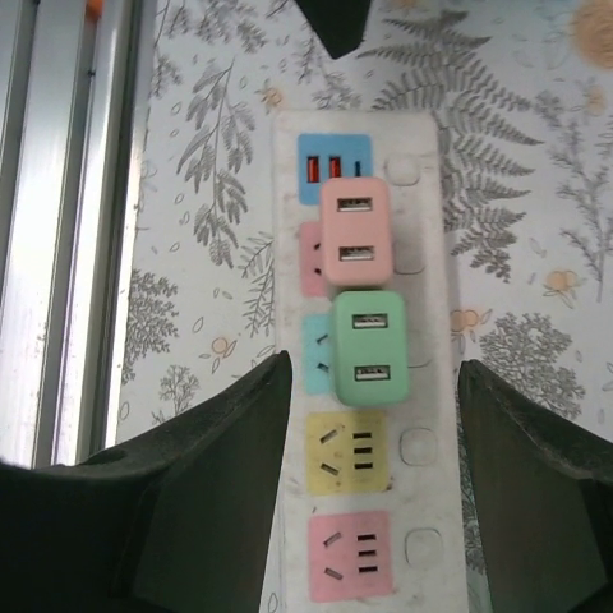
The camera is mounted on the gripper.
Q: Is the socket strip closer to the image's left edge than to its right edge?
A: no
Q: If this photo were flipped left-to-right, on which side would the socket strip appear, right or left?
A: left
